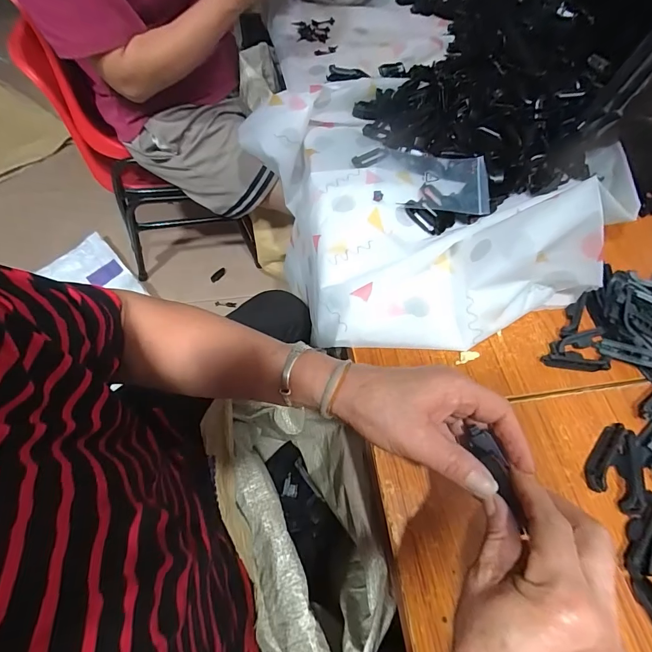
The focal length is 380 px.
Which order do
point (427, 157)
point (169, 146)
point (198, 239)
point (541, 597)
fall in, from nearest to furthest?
1. point (541, 597)
2. point (427, 157)
3. point (169, 146)
4. point (198, 239)

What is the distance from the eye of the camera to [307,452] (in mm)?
584

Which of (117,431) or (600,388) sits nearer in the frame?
(117,431)

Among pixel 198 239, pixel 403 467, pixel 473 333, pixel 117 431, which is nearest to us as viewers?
pixel 117 431

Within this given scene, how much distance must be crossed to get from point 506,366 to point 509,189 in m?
0.25

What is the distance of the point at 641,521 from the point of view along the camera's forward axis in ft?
1.18

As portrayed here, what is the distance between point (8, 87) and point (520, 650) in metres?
1.98

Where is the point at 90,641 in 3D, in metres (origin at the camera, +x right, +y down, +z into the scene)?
(-0.121, 0.161, 0.209)

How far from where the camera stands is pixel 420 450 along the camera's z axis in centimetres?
26.2

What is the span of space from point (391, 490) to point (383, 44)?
78.7 centimetres

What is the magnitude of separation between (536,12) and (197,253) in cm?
100.1

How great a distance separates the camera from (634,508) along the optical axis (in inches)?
14.15

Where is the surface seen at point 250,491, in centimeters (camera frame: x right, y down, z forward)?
(-8.3, 18.0, 43.5)

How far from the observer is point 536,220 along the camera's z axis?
36.5 cm

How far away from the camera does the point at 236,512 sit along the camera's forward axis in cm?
41.4

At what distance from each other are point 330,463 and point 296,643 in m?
0.19

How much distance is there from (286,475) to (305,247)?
0.37 m

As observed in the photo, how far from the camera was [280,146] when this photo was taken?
22.85 inches

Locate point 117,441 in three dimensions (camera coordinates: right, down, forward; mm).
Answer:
(-163, 88, 305)

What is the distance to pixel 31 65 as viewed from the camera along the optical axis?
2.101 ft

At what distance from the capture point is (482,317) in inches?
16.16

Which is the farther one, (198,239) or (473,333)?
(198,239)
